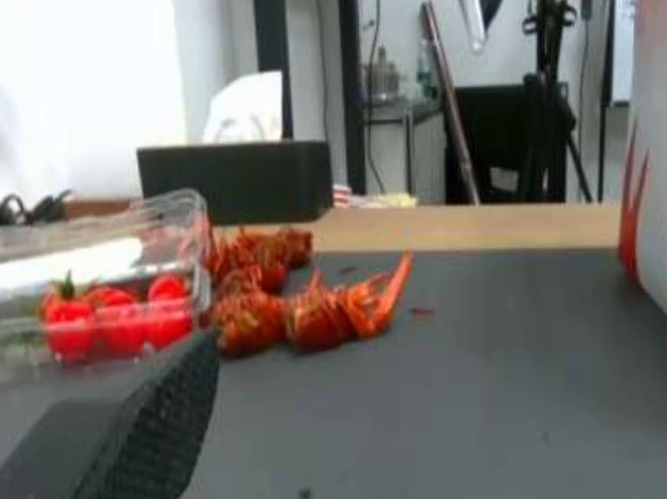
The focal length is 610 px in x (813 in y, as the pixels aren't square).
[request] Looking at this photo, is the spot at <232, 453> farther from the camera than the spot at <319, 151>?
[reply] no
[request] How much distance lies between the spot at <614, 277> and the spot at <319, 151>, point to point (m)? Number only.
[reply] 0.438
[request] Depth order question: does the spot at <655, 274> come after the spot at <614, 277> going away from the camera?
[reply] no
